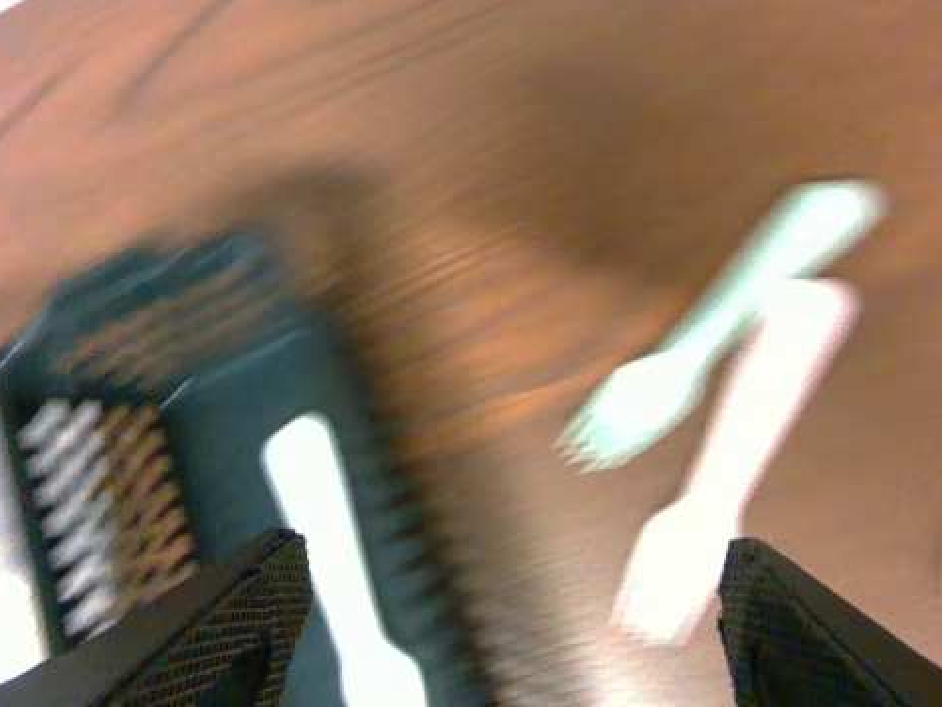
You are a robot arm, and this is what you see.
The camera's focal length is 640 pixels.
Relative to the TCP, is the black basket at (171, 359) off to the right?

no

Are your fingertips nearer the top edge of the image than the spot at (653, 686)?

yes

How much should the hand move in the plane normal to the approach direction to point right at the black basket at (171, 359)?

left by 15.4 cm / down by 5.3 cm

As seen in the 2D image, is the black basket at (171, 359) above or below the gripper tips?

above

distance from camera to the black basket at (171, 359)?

about 28.7 cm

